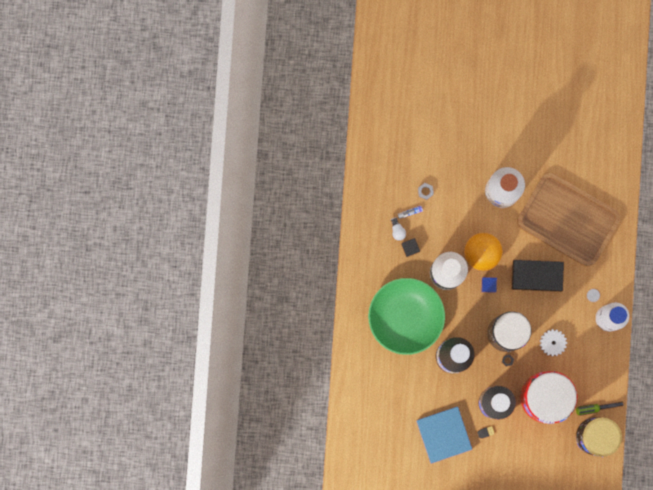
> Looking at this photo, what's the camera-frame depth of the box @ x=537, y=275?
Roughly 3.89 m.
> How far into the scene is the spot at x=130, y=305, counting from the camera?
I'd say 4.80 m.
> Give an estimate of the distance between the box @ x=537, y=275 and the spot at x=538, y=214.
I'd say 0.11 m.
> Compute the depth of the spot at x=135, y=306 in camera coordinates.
4.80 m.
